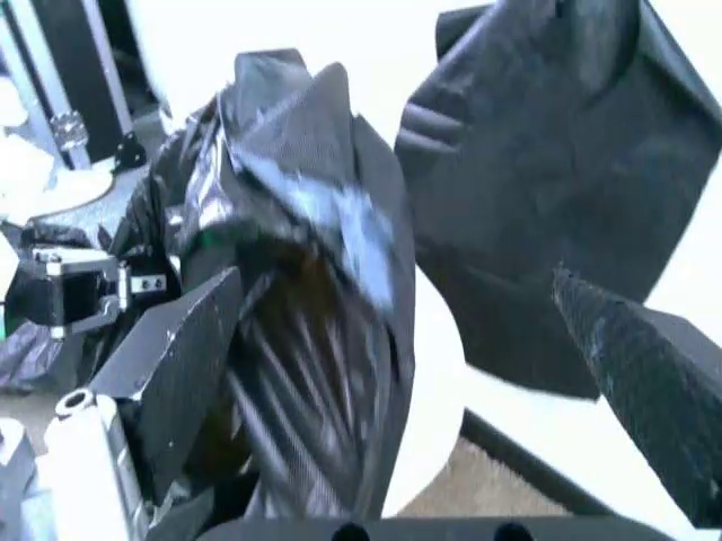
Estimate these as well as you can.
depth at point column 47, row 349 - 0.62 meters
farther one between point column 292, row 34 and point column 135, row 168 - point column 135, row 168
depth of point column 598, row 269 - 0.34 meters
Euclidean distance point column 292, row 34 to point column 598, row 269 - 0.43 meters
